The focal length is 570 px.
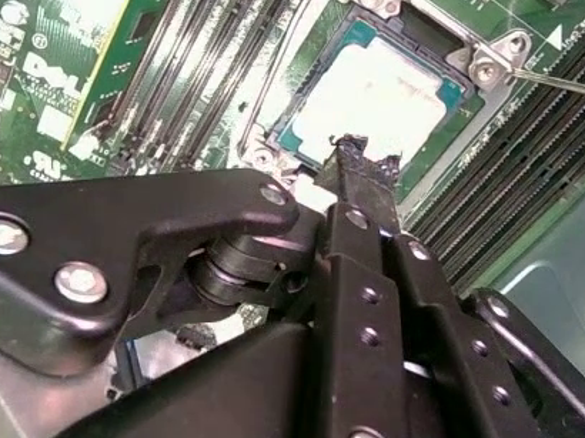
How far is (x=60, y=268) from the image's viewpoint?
0.07m

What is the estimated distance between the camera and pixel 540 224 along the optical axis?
0.22 m

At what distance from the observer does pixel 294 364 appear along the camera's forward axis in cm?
8.0

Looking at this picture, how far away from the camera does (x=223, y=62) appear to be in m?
0.20

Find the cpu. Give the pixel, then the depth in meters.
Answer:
(374, 97), 0.192 meters

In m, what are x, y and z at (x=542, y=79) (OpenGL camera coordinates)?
(0.078, 0.043, -0.173)

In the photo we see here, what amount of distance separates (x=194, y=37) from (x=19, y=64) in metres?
0.07

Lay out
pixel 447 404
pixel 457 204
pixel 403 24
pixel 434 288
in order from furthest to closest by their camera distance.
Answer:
pixel 457 204 → pixel 403 24 → pixel 434 288 → pixel 447 404

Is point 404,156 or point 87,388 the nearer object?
point 87,388

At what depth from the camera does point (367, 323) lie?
85 mm

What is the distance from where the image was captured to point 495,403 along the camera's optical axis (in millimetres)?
81

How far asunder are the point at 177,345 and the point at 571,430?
0.22 meters

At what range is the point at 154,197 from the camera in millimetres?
95

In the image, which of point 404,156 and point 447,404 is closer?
point 447,404

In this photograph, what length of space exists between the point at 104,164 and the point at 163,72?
0.164 feet

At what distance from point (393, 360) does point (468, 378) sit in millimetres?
14

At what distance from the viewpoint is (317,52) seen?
19.2cm

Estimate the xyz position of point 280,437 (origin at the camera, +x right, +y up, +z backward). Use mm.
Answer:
(-1, -26, -68)
